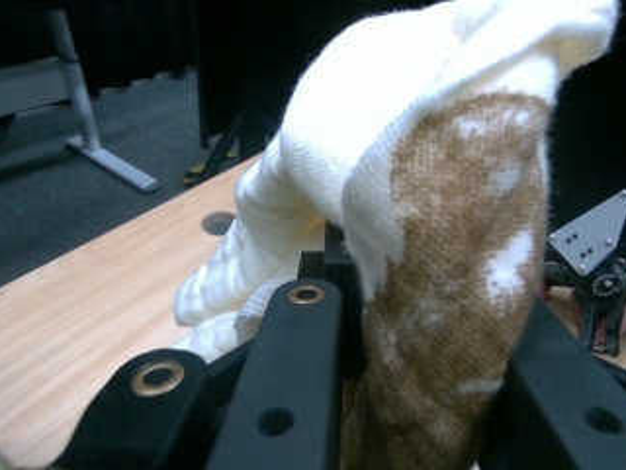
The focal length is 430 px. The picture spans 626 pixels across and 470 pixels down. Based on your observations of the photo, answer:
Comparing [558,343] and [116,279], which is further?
[116,279]

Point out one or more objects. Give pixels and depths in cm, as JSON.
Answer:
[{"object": "cloth", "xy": [443, 196], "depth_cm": 5.4}]

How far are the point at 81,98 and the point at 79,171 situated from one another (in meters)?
0.285

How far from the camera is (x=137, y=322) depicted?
0.429 meters

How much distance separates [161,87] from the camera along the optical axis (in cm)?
254.5

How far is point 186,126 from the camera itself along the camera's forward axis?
85.97 inches

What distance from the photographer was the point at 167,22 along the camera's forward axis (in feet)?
7.898

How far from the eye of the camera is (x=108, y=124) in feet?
6.979

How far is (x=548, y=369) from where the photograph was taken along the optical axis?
0.189 feet

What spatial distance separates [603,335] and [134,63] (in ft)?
8.463

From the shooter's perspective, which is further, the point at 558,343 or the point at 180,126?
the point at 180,126

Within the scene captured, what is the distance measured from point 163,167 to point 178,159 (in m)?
0.087

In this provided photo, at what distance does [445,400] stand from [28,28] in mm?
2116

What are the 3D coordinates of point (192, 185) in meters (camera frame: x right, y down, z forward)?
(-0.482, -0.202, 1.764)

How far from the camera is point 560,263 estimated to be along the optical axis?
406 mm

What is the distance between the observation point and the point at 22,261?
1.386 metres

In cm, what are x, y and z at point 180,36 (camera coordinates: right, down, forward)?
(-75.2, -114.1, 249.8)

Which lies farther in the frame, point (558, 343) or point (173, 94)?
point (173, 94)
